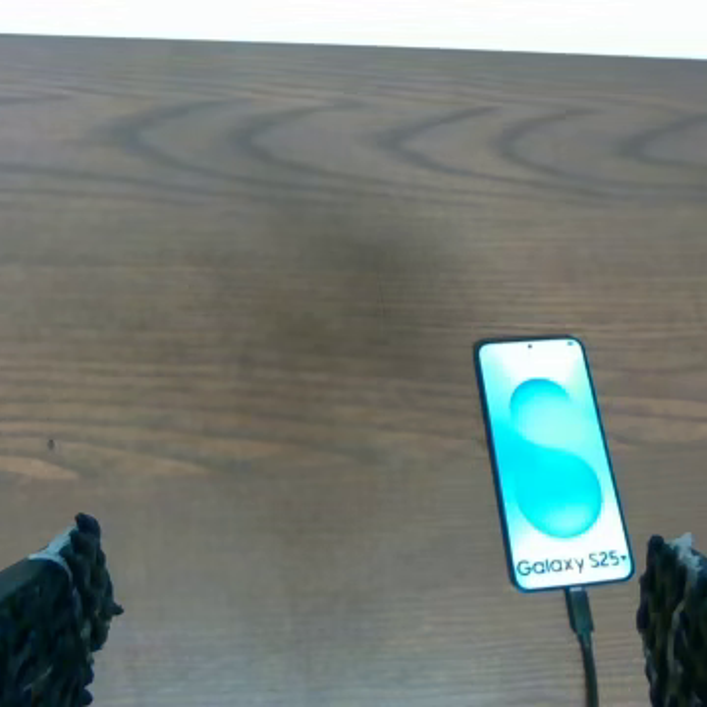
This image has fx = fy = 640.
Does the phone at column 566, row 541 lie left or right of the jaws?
right
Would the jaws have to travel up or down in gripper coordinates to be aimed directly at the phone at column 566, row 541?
down
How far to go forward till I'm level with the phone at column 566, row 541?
8.7 inches
